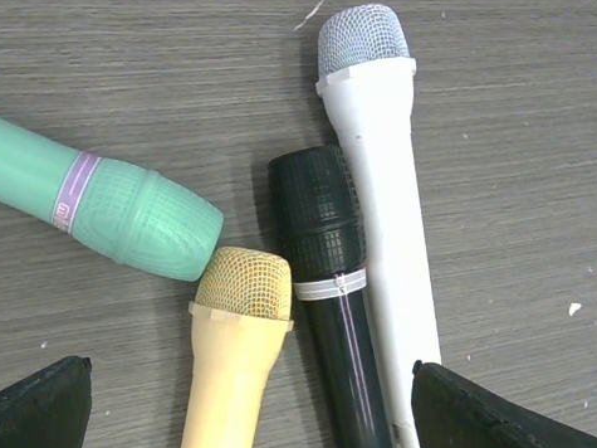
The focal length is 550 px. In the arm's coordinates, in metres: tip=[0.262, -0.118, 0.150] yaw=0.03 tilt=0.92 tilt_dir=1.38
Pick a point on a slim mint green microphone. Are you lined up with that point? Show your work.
Slim mint green microphone: at (127, 210)
Where the gripper would land, going straight down: (188, 343)
Gap right in the picture ≈ -0.028 m
Gap up in the picture ≈ 0.057 m
Picture right, in the arm's axes = (cos(yaw), sin(yaw)) = (cos(0.03), sin(0.03)) = (1.000, 0.030)
Picture up, in the arm's axes = (-sin(yaw), cos(yaw)) = (-0.030, 1.000)
Move = gap right × picture right + gap up × picture up = -0.028 × (1.000, 0.030) + 0.057 × (-0.030, 1.000) = (-0.030, 0.056) m
New position = tip + move = (0.262, -0.118) + (-0.030, 0.056) = (0.232, -0.062) m
Length of the move = √((-0.030)² + 0.056²) = 0.064 m
Lined up (within 0.02 m)? 0.064 ≥ 0.02, so no
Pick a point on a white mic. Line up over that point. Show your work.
White mic: at (367, 68)
Where the gripper would land, going straight down: (188, 343)
Gap right in the picture ≈ 0.080 m
Gap up in the picture ≈ 0.128 m
Picture right, in the arm's axes = (cos(yaw), sin(yaw)) = (cos(0.03), sin(0.03)) = (1.000, 0.030)
Picture up, in the arm's axes = (-sin(yaw), cos(yaw)) = (-0.030, 1.000)
Move = gap right × picture right + gap up × picture up = 0.080 × (1.000, 0.030) + 0.128 × (-0.030, 1.000) = (0.076, 0.130) m
New position = tip + move = (0.262, -0.118) + (0.076, 0.130) = (0.338, 0.012) m
Length of the move = √(0.076² + 0.130²) = 0.151 m
Lined up before moving (within 0.02 m)? 0.151 ≥ 0.02, so no
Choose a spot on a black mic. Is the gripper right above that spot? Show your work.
Black mic: at (312, 191)
Where the gripper would land, going straight down: (188, 343)
Gap right in the picture ≈ 0.055 m
Gap up in the picture ≈ 0.070 m
Picture right, in the arm's axes = (cos(yaw), sin(yaw)) = (cos(0.03), sin(0.03)) = (1.000, 0.030)
Picture up, in the arm's axes = (-sin(yaw), cos(yaw)) = (-0.030, 1.000)
Move = gap right × picture right + gap up × picture up = 0.055 × (1.000, 0.030) + 0.070 × (-0.030, 1.000) = (0.053, 0.072) m
New position = tip + move = (0.262, -0.118) + (0.053, 0.072) = (0.315, -0.046) m
Length of the move = √(0.053² + 0.072²) = 0.089 m
Lined up (within 0.02 m)? 0.089 ≥ 0.02, so no
